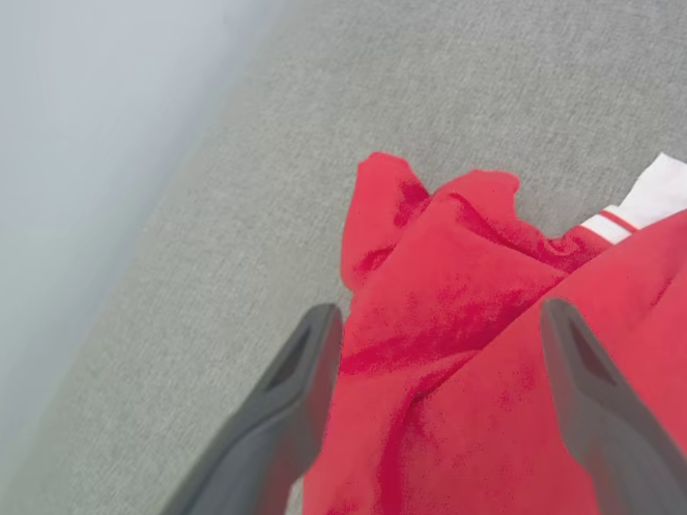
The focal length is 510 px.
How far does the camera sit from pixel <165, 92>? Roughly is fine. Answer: It's 54 cm away.
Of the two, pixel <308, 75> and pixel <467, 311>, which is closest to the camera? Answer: Pixel <467, 311>, by the look of it.
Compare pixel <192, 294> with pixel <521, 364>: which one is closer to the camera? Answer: It's pixel <521, 364>.
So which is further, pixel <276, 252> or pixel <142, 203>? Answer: Pixel <142, 203> is farther.
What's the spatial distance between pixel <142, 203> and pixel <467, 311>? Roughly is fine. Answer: The distance is about 43 cm.
